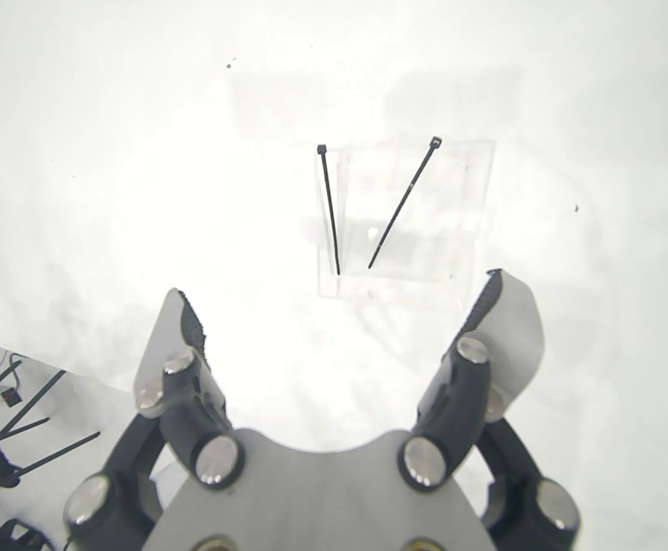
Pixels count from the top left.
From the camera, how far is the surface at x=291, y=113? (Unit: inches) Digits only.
7.3
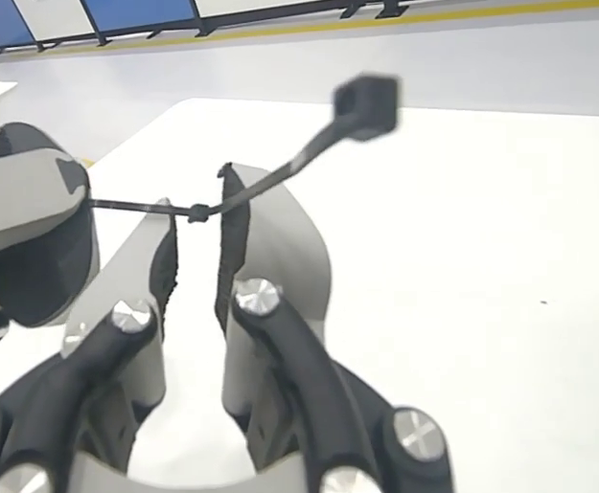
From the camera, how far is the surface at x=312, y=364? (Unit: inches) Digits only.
3.2
